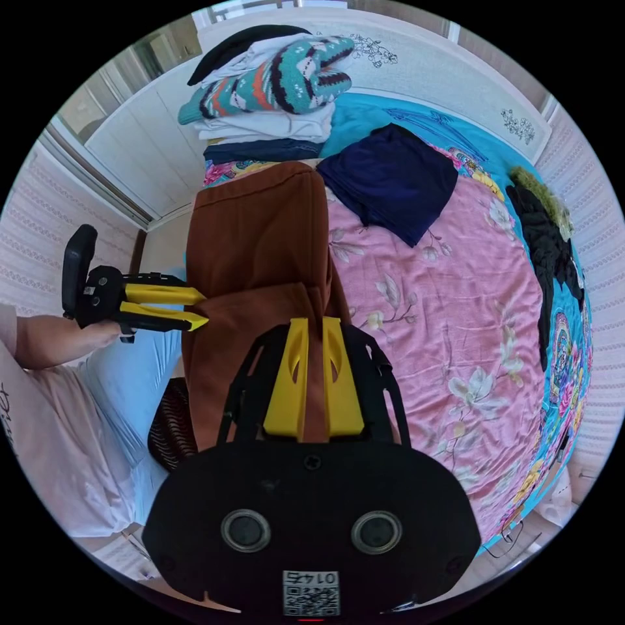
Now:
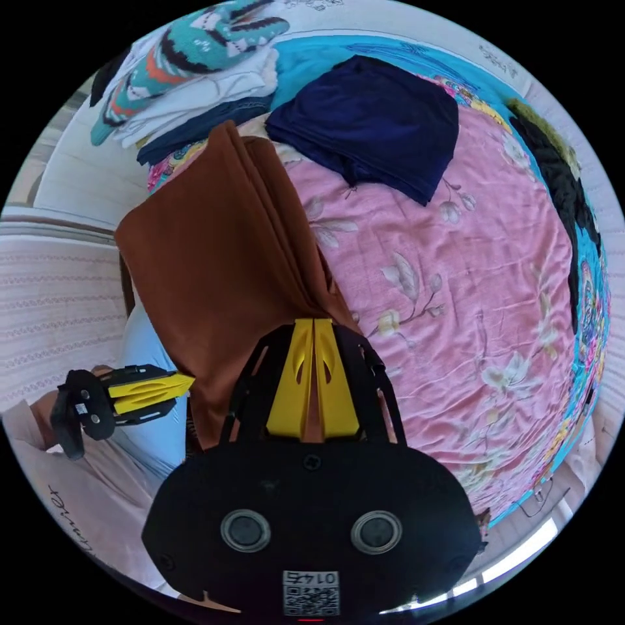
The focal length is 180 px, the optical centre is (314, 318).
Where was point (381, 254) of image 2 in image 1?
[376, 273]
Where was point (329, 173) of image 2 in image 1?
[352, 214]
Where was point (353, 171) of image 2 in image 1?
[367, 216]
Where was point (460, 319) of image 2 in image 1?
[430, 329]
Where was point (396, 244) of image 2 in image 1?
[388, 269]
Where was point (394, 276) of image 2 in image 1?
[383, 289]
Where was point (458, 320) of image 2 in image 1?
[428, 330]
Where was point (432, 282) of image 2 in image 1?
[410, 297]
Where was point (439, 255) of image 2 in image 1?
[417, 280]
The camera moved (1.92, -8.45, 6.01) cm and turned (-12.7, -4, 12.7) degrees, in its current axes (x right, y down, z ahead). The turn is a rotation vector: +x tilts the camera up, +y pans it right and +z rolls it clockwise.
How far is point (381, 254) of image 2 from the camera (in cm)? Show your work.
Same point in image 1: (376, 273)
Lens distortion: small
Without the rotation = (376, 273) rotated by (12.7, 4, -12.7) degrees = (379, 209)
Shift in y = 209 - 254 = -45 px
Pixels from centre = 209 - 318 = -109 px
Depth = (focal length * move down - pixels from centre * move ahead) / shift = (180 * (-8.45) - (-109) * 6.01) / (-45) = (-1521 - (-655.09)) / (-45) = -865.91 / (-45) = 19.2 cm
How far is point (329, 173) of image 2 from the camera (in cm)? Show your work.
Same point in image 1: (352, 214)
Lens distortion: too large to triangulate
Depth ≈ 18.9 cm
